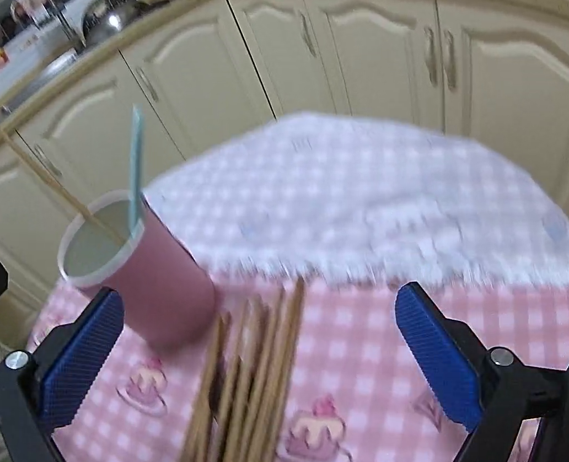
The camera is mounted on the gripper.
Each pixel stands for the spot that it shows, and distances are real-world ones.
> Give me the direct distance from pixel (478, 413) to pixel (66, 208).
Straight line: 1267 millimetres.
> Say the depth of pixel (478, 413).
It's roughly 62 millimetres from the lens.
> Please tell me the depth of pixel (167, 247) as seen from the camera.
Roughly 226 millimetres.
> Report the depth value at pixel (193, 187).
It's 382 millimetres away.
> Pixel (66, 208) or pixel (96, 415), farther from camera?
Farther: pixel (66, 208)
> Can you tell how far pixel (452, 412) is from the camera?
Depth: 73 millimetres.
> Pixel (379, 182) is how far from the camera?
Its depth is about 303 millimetres.
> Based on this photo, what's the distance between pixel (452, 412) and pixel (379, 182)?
Approximately 251 millimetres.
